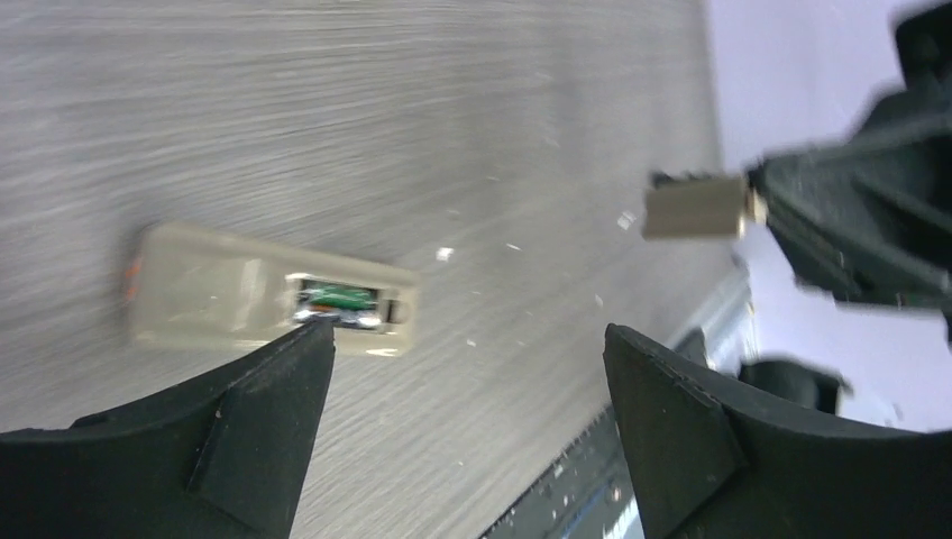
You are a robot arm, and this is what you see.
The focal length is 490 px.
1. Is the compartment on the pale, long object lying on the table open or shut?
It is open
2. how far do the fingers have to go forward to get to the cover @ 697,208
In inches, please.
2.1
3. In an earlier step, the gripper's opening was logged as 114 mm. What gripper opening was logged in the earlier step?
The logged gripper opening was 114 mm.
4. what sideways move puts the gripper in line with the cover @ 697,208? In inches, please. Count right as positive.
3.4
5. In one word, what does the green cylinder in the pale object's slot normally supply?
Power
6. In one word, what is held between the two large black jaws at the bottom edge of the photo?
Nothing
